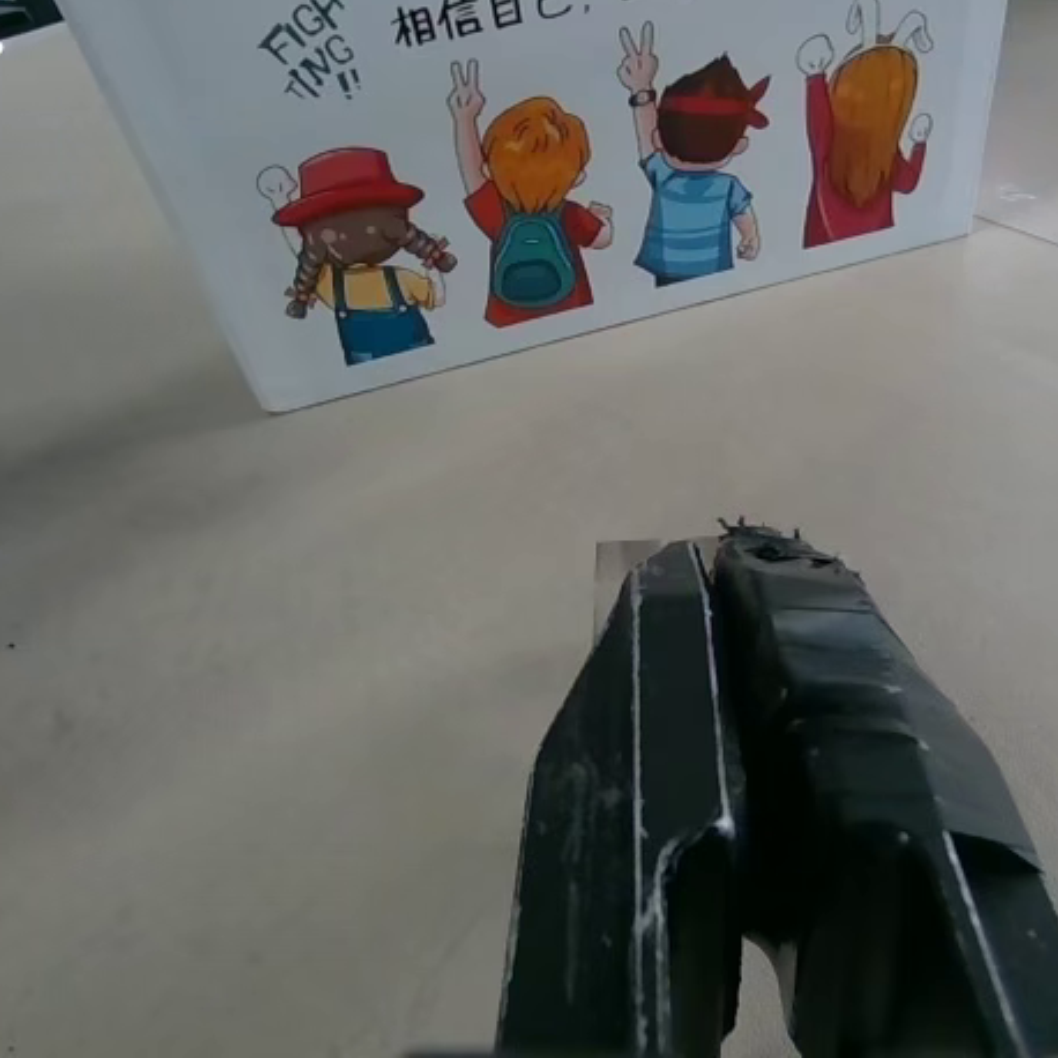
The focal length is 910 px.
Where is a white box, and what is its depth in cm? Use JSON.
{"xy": [583, 88], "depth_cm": 17.2}
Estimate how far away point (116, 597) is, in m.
0.166
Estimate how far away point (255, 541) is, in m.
0.172
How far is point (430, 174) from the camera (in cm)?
17.4
